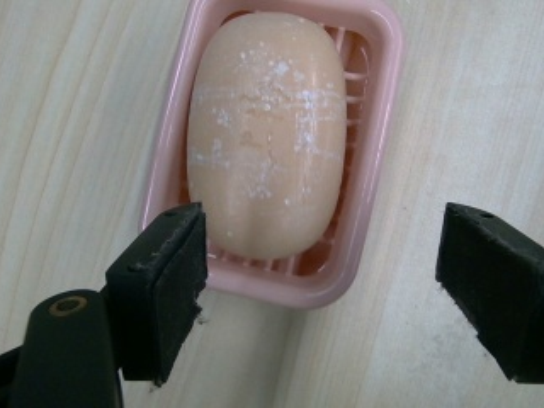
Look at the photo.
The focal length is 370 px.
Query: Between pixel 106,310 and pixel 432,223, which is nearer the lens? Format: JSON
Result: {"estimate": "pixel 106,310"}
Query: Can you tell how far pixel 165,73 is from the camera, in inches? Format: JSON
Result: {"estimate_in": 6.9}
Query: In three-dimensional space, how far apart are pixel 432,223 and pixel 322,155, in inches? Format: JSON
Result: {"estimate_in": 2.8}
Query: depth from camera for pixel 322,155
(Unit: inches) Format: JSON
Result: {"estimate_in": 5.0}
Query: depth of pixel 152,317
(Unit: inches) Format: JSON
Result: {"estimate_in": 2.7}
